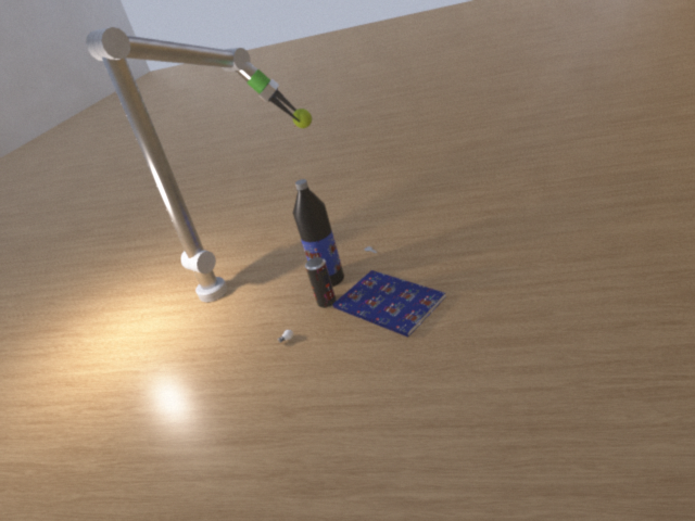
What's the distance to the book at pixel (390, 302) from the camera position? 1.3 m
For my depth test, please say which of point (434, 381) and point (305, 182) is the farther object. point (305, 182)
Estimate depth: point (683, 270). 1.2 m
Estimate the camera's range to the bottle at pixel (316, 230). 1.3 m
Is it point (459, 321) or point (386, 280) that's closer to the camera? point (459, 321)
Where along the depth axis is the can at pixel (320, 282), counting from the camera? 1.3 m
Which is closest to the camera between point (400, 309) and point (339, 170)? point (400, 309)
